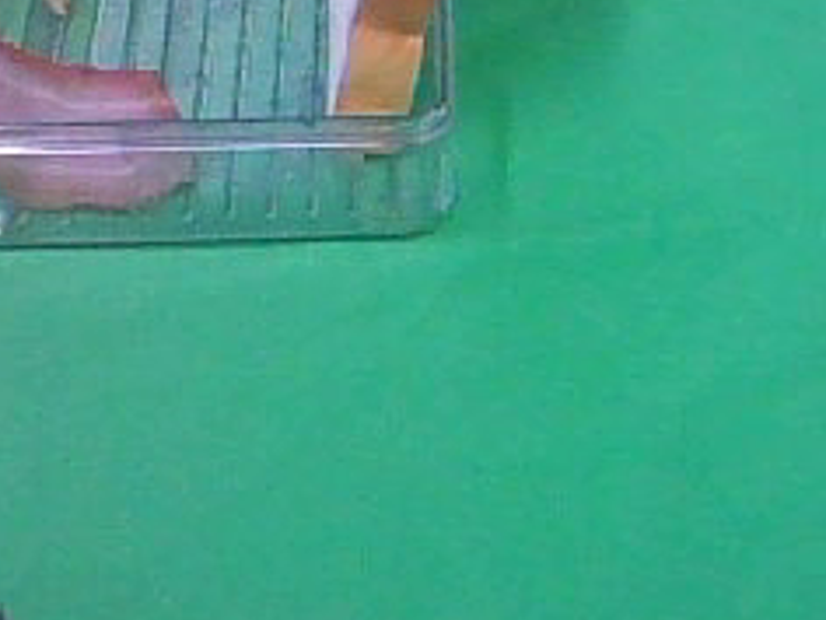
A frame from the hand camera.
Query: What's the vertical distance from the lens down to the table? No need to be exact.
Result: ~36 cm
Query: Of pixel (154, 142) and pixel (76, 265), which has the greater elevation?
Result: pixel (154, 142)
